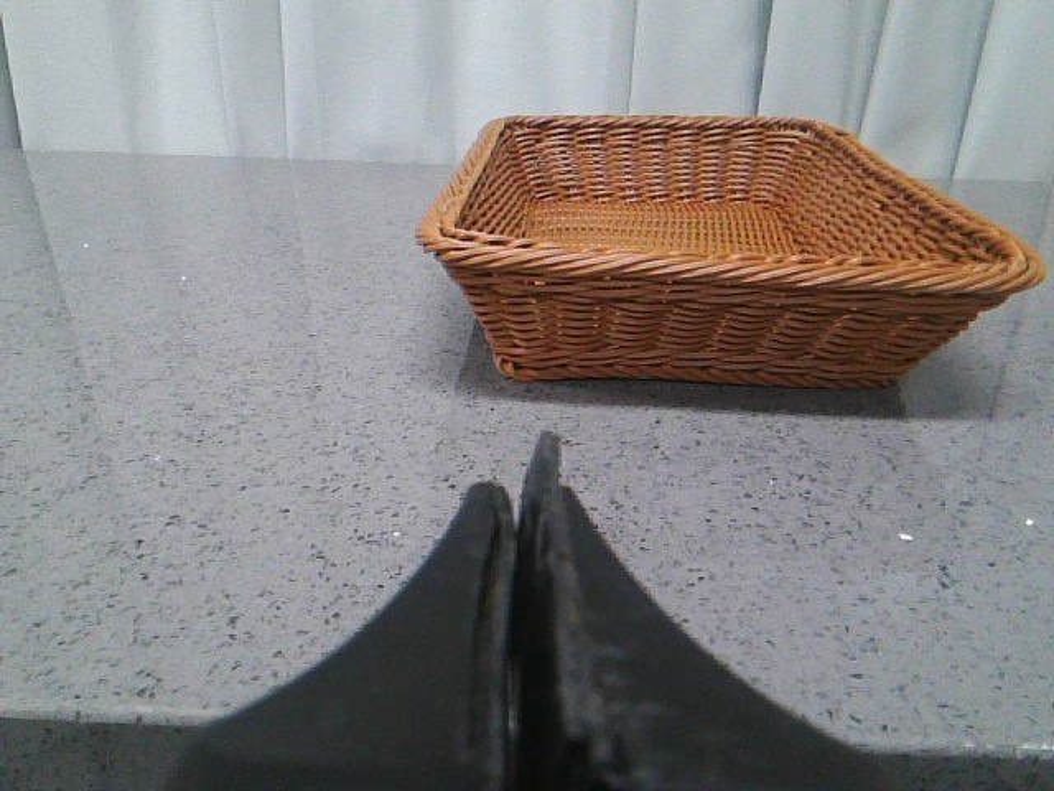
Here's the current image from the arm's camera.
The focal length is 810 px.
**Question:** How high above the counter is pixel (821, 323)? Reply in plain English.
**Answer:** It's 40 millimeters up.

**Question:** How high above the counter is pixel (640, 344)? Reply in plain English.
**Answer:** It's 24 millimeters up.

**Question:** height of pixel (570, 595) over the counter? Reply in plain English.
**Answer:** It's 102 millimeters up.

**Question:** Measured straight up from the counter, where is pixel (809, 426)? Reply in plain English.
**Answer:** Its height is 0 millimeters.

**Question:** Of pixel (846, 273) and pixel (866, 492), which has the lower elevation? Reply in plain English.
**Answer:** It's pixel (866, 492).

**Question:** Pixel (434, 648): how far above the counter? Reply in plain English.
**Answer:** It's 105 millimeters up.

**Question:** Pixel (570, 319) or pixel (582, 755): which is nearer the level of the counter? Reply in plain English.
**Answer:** It's pixel (570, 319).

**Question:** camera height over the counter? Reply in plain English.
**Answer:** The camera is at 156 millimeters.

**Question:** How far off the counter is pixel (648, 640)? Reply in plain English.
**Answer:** Its height is 104 millimeters.

